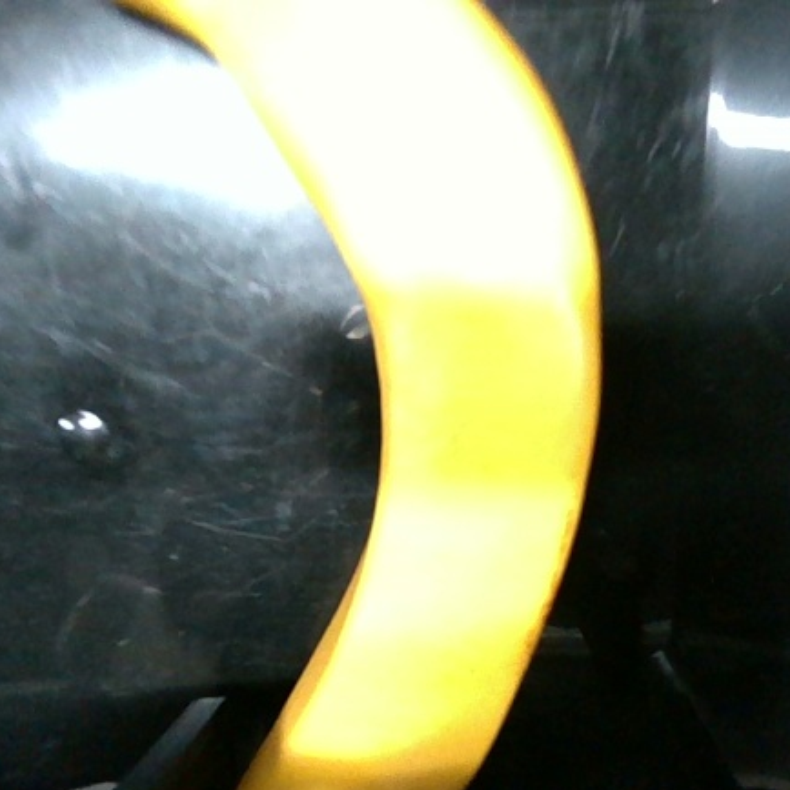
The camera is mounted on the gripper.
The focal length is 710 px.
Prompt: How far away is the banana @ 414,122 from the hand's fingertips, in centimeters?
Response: The fingertips are 12.6 centimeters from the banana @ 414,122.

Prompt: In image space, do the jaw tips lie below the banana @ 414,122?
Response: Yes.

